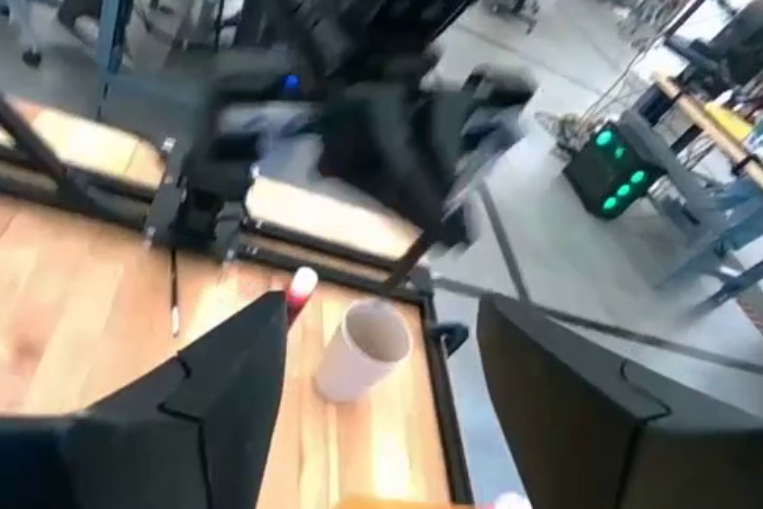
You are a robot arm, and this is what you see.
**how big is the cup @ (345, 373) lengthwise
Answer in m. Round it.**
Around 0.14 m

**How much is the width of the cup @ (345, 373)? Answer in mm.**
Around 70 mm

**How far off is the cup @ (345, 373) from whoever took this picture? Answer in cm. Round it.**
Around 57 cm

